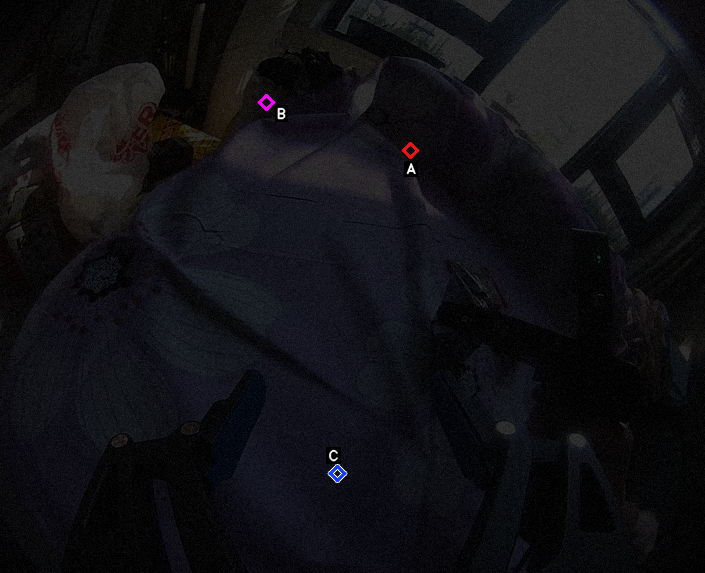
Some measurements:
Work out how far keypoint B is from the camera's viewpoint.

roughly 36.7 cm

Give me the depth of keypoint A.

roughly 45.4 cm

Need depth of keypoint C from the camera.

roughly 14.2 cm

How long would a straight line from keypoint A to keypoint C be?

roughly 51.7 cm

